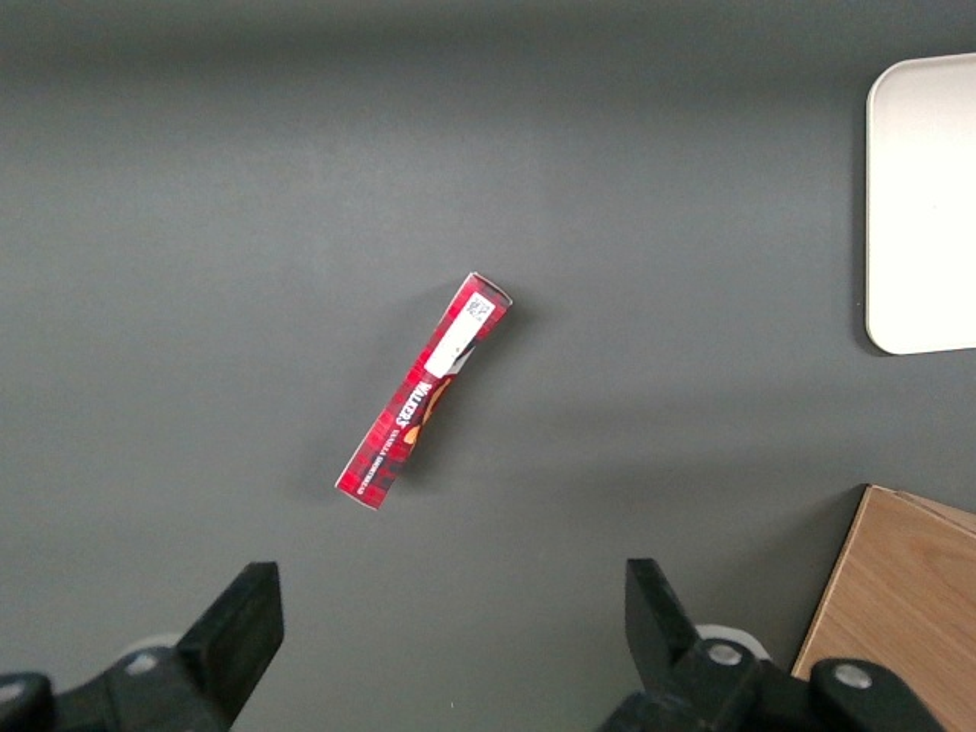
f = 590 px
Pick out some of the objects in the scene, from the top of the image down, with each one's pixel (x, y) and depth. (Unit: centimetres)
- white tray: [921, 197]; 53.8 cm
- red box: [479, 304]; 47.0 cm
- brown wooden box: [900, 593]; 50.6 cm

